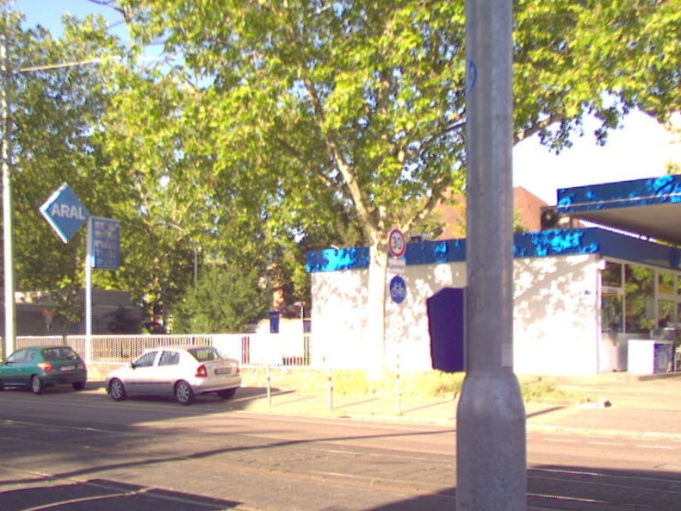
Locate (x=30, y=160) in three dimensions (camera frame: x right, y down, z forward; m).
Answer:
(-11.80, -3.50, 32.05)

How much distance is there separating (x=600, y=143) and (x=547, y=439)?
1022 cm

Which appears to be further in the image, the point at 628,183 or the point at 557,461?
the point at 628,183

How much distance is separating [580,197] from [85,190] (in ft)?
59.5

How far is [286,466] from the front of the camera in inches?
356

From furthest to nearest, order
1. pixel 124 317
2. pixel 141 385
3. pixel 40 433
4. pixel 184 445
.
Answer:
1. pixel 124 317
2. pixel 141 385
3. pixel 40 433
4. pixel 184 445

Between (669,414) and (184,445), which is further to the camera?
(669,414)

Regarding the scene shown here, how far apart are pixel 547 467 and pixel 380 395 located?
1174cm

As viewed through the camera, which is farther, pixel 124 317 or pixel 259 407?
pixel 124 317

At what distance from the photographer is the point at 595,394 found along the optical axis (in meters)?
20.0

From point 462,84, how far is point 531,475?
7256 millimetres

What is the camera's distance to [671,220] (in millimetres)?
26093

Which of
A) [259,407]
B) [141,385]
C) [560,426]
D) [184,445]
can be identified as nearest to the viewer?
[184,445]

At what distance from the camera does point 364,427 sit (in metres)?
15.0

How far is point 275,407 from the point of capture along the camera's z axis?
1977 centimetres

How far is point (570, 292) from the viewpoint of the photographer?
23884 mm

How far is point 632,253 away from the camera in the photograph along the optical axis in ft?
83.9

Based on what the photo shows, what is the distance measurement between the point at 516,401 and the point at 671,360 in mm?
8384

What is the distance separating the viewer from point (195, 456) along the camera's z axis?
9802 mm

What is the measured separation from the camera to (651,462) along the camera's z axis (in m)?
9.68

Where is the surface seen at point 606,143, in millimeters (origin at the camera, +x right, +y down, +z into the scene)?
(6344, -2574, 21662)

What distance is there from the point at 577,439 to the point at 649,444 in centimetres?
117

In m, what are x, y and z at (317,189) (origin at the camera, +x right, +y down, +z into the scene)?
(-0.74, -1.89, 25.82)
